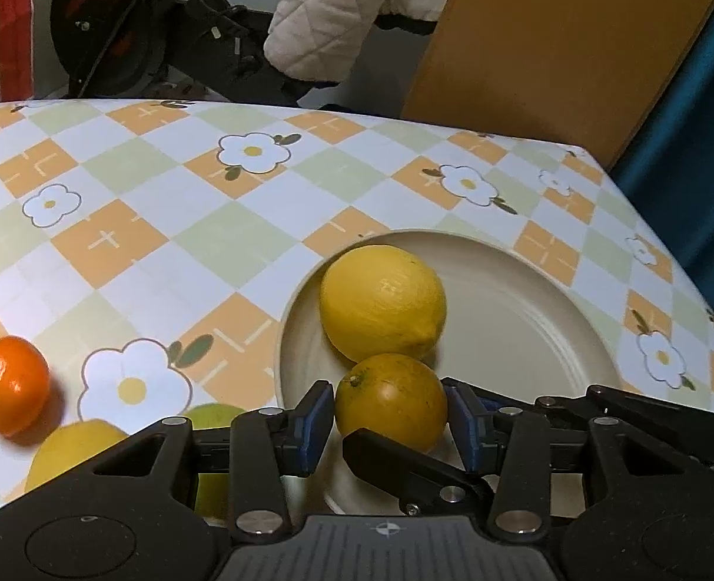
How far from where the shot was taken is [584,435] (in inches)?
3.63

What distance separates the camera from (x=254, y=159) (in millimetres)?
310

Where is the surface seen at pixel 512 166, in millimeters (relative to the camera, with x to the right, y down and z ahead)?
(155, -125, 410)

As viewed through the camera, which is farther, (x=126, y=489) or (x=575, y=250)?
(x=575, y=250)

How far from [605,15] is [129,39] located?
1039 mm

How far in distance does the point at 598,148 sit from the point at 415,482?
582mm

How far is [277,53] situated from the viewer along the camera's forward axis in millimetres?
650

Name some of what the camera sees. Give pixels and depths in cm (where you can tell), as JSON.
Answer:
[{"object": "orange", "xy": [392, 401], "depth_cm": 14.4}, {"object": "tangerine", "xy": [9, 392]}, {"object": "table", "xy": [164, 197], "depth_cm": 26.2}, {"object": "lemon", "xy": [383, 303], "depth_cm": 18.2}]

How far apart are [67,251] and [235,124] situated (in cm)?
17.8

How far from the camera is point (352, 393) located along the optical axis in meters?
0.152

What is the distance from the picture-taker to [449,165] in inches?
14.71

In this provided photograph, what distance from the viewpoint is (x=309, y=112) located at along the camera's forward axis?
377mm

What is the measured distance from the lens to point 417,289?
18.5cm

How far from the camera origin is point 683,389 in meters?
0.269

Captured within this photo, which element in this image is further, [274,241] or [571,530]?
[274,241]

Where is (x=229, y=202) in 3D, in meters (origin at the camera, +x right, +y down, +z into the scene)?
(-0.083, -0.056, 0.274)

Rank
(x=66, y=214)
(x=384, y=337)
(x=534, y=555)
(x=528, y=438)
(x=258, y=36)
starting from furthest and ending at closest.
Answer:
(x=258, y=36) > (x=66, y=214) > (x=384, y=337) > (x=528, y=438) > (x=534, y=555)

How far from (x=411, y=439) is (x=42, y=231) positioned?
0.240 m
